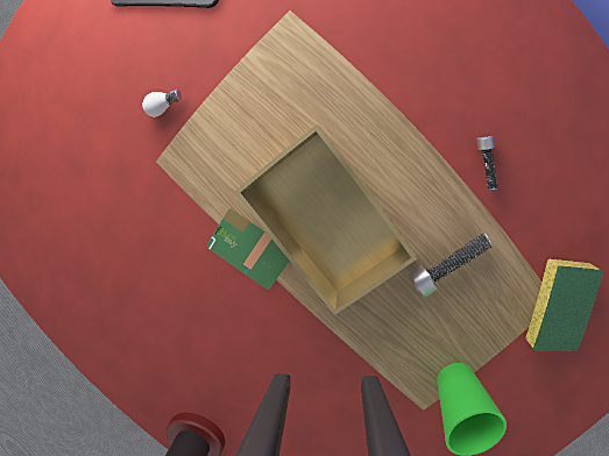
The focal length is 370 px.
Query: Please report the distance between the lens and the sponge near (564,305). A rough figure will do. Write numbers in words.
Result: three hundred forty-one millimetres
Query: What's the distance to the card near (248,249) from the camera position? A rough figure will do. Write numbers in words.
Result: four hundred millimetres
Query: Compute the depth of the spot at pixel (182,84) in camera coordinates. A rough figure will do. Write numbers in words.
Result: three hundred sixty-seven millimetres
